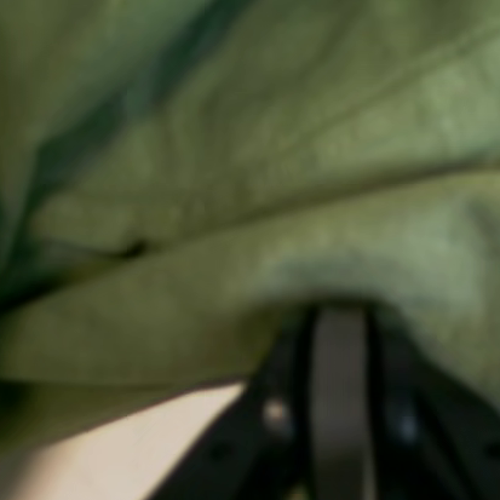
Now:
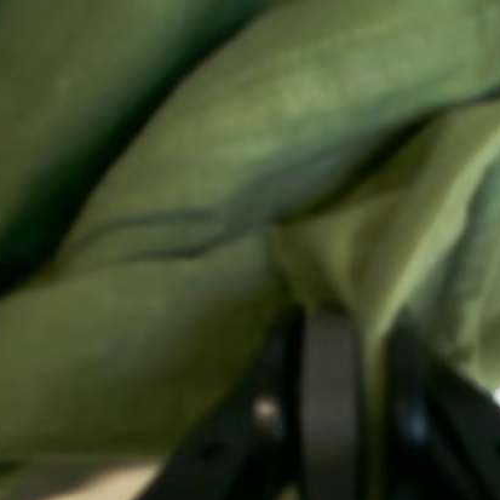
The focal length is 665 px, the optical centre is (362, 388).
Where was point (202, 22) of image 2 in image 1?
out of view
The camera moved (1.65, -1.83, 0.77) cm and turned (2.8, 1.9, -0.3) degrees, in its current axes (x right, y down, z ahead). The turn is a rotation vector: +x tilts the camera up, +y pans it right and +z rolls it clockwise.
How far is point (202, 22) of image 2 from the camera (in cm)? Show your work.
In image 1: out of view, so can't triangulate
Estimated depth ≈ 11.5 cm
